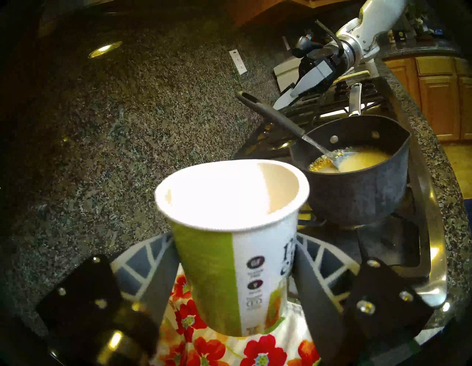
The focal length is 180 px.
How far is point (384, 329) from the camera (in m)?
0.04
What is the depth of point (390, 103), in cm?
40.5
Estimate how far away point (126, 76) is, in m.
0.41
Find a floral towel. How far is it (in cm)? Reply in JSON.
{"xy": [187, 342], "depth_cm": 22.4}
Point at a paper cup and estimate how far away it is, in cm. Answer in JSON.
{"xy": [231, 211], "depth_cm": 12.9}
